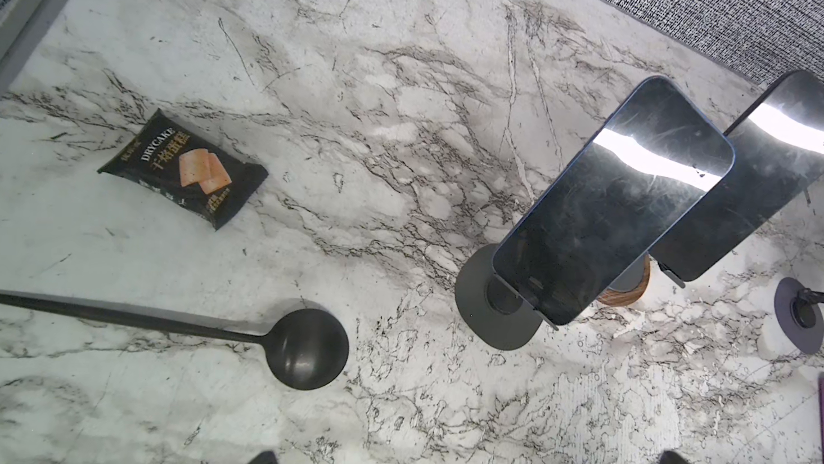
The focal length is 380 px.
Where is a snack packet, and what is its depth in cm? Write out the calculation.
Position in the image: (174, 162)
Opposite edges: (168, 198), (202, 138)
Size in pixels = sqrt((202 - 168)^2 + (198 - 138)^2) = 69 px
True size: about 4.2 cm
Distance = focal length * true size / size in pixels = 380 * 4.2 / 69 = 23.1 cm
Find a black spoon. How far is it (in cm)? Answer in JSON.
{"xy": [305, 343], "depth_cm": 23.9}
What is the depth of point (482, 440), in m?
0.28
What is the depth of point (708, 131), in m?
0.21
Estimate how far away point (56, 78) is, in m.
0.24
